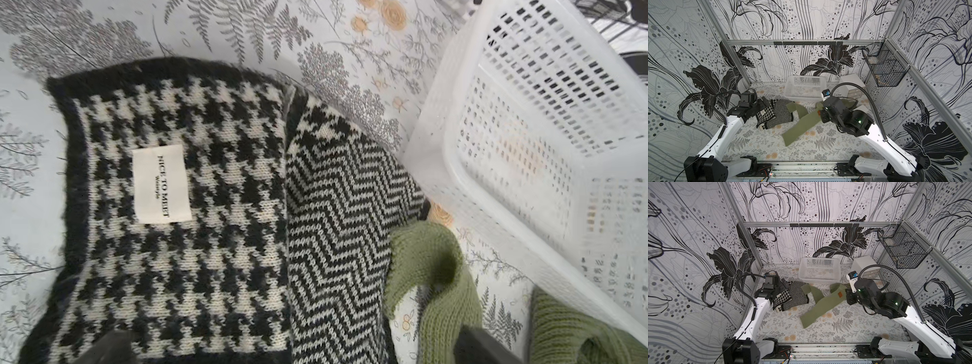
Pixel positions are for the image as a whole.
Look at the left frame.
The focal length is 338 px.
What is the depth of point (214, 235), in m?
0.222
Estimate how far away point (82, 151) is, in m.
0.245
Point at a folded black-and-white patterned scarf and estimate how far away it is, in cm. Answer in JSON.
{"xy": [218, 266], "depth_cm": 21.8}
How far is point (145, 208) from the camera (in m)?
0.233
